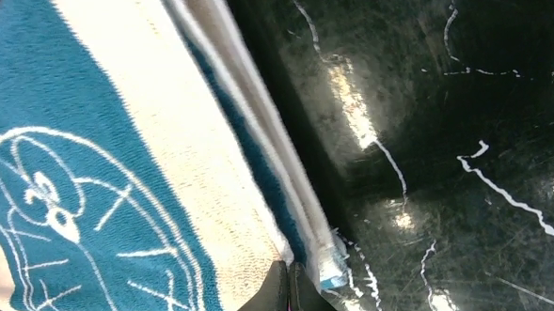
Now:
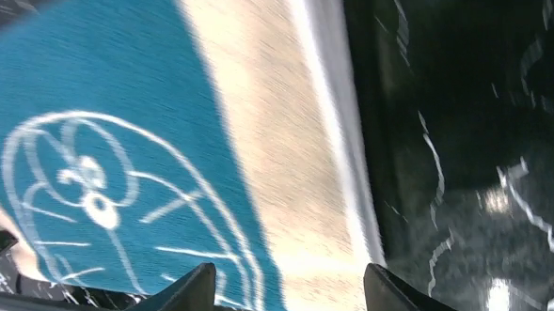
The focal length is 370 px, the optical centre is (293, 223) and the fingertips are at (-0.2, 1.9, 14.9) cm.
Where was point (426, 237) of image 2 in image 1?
[406, 244]
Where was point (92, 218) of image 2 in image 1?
[60, 234]
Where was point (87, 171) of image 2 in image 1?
[42, 187]
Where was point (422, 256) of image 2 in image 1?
[411, 266]
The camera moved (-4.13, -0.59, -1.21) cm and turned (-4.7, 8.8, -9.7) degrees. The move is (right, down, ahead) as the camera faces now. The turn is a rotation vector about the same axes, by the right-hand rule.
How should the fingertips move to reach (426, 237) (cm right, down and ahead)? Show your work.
In image 1: (406, 244)
Lens distortion: small
Without the rotation = (406, 244) rotated by (4.7, -8.8, 9.7) degrees = (344, 227)
Disparity in x = 344 - 426 = -82 px
Pixels from centre = 344 - 293 = 51 px
Depth = (focal length · move right - pixels from centre · move ahead) / disparity = (370 · (-4.13) - 51 · (-1.21)) / (-82) = (-1528.1 - (-61.71)) / (-82) = -1466.39 / (-82) = 17.9 cm
Right of the camera = (x - centre x) · depth / focal length = (426 - 293) · 17.9 / 370 = 6.4 cm
Down from the camera = (y - centre y) · depth / focal length = (237 - 223) · 17.9 / 370 = 0.7 cm
From the fingertips = (right, down, depth) - fingertips = (6.4, 0.7, 17.9) - (-0.2, 1.9, 14.9) = (6.6, -1.2, 3.0) cm
If I closed now, would that point be between the fingertips? no
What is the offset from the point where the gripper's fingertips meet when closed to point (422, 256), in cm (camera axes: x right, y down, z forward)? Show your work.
In image 1: (411, 266)
Lens distortion: small
Without the rotation = (411, 266) rotated by (4.7, -8.8, 9.7) degrees = (344, 248)
Disparity in x = 344 - 422 = -78 px
Pixels from centre = 344 - 293 = 51 px
Depth = (focal length · move right - pixels from centre · move ahead) / disparity = (370 · (-4.13) - 51 · (-1.21)) / (-78) = (-1528.1 - (-61.71)) / (-78) = -1466.39 / (-78) = 18.8 cm
Right of the camera = (x - centre x) · depth / focal length = (422 - 293) · 18.8 / 370 = 6.6 cm
Down from the camera = (y - centre y) · depth / focal length = (256 - 223) · 18.8 / 370 = 1.7 cm
From the fingertips = (right, down, depth) - fingertips = (6.6, 1.7, 18.8) - (-0.2, 1.9, 14.9) = (6.8, -0.2, 3.9) cm
If I closed now, would that point be between the fingertips? no
